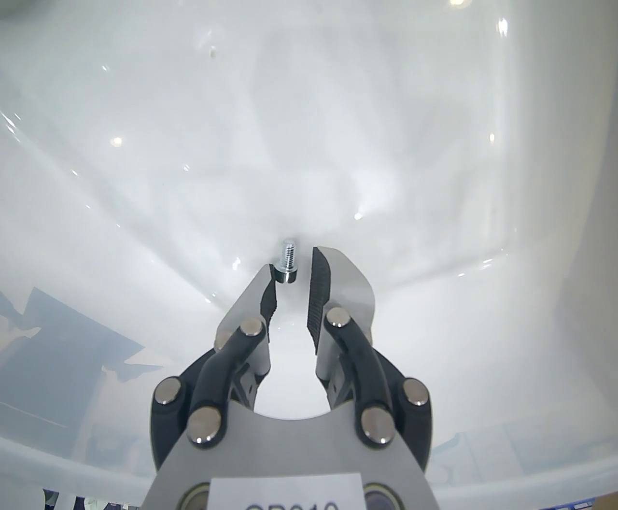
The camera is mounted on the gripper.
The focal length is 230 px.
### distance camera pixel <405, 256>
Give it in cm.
~13.8 cm

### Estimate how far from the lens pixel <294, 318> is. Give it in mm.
~177 mm

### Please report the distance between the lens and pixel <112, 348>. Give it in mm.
~193 mm

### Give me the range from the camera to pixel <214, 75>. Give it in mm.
~88 mm

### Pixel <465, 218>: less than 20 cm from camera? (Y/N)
Y

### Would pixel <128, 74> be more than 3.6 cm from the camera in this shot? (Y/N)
Y

